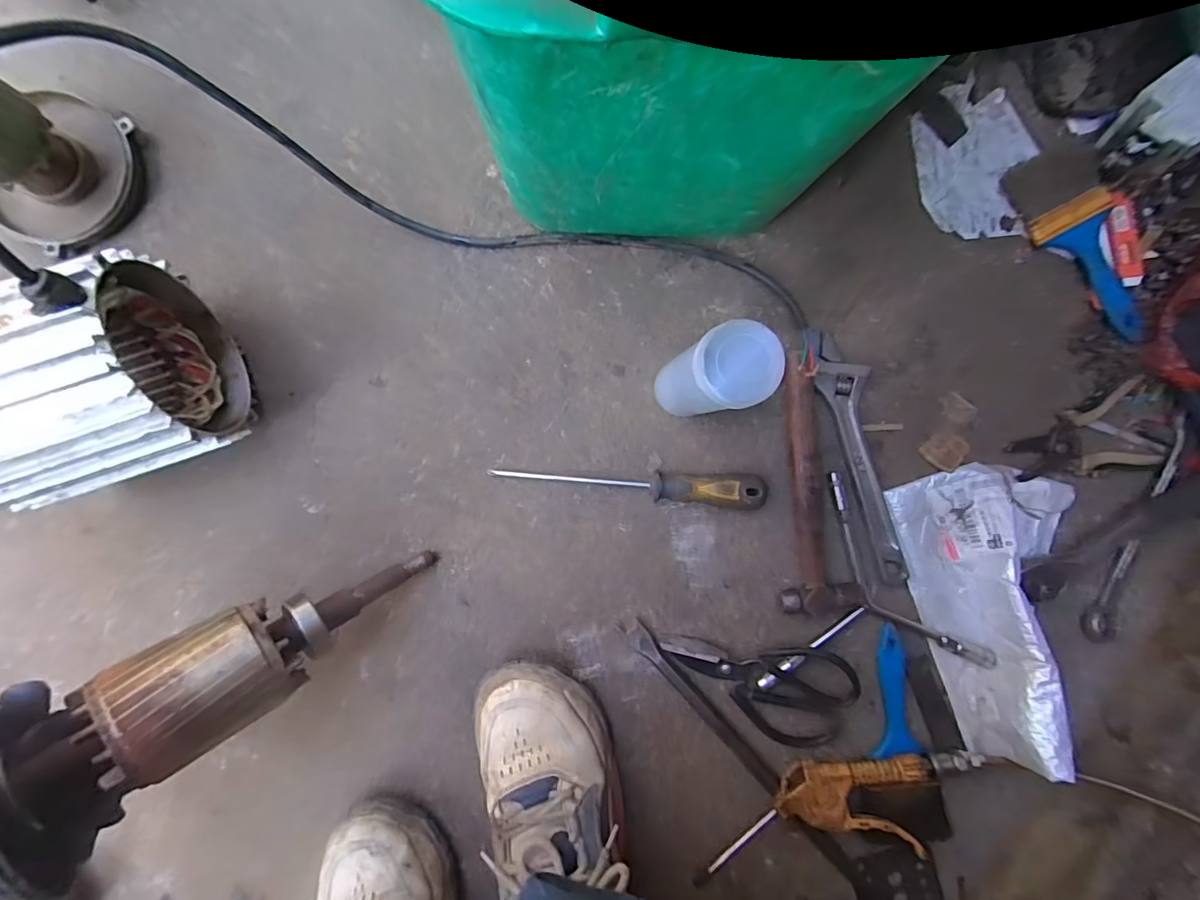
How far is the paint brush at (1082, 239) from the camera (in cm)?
49.3
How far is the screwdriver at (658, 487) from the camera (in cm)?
45.5
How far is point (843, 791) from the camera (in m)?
0.43
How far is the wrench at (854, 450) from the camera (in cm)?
48.4
